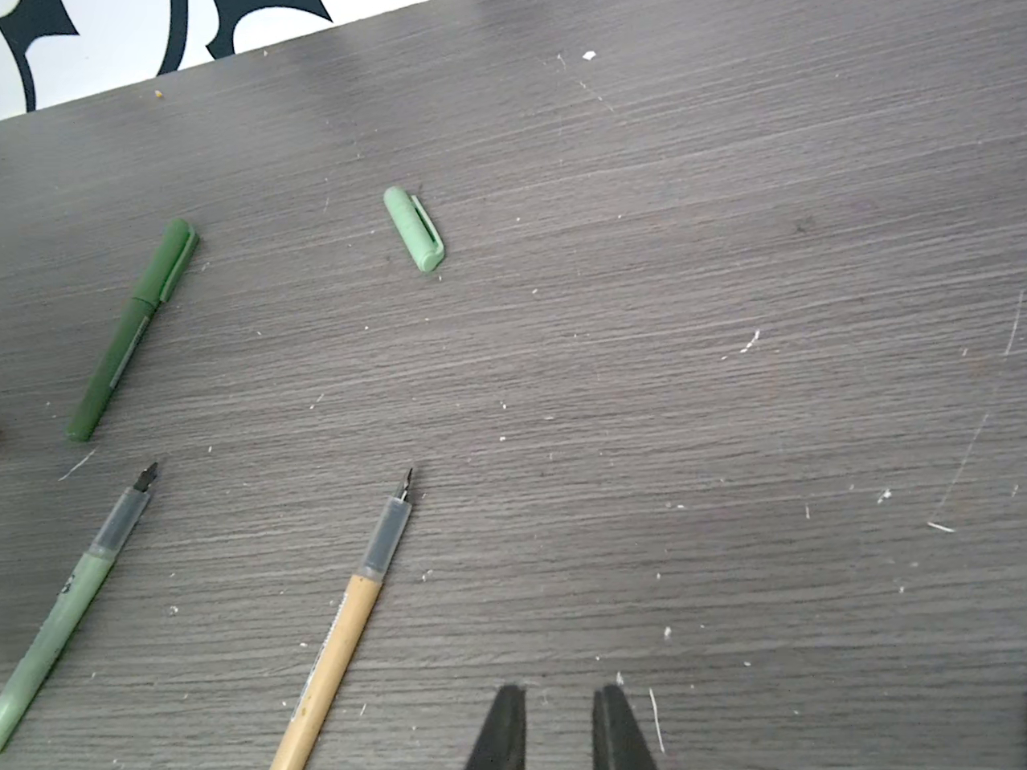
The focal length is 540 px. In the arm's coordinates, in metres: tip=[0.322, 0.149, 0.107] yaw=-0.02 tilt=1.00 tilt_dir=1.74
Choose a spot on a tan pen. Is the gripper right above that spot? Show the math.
Tan pen: at (363, 586)
Spot straight below the gripper: (640, 716)
Error right in the picture: about -0.101 m
Error up in the picture: about 0.043 m
Picture right, in the arm's axes = (cos(yaw), sin(yaw)) = (cos(-0.02), sin(-0.02)) = (1.000, -0.020)
Picture up, in the arm's axes = (-sin(yaw), cos(yaw)) = (0.020, 1.000)
Move = error right * picture right + error up * picture up = -0.101 * (1.000, -0.020) + 0.043 * (0.020, 1.000) = (-0.100, 0.045) m
Goal = tip + move = (0.322, 0.149) + (-0.100, 0.045) = (0.222, 0.194) m
Length of the move = sqrt((-0.100)^2 + 0.045^2) = 0.110 m
Lined up (within 0.02 m)? 0.110 >= 0.02, so no
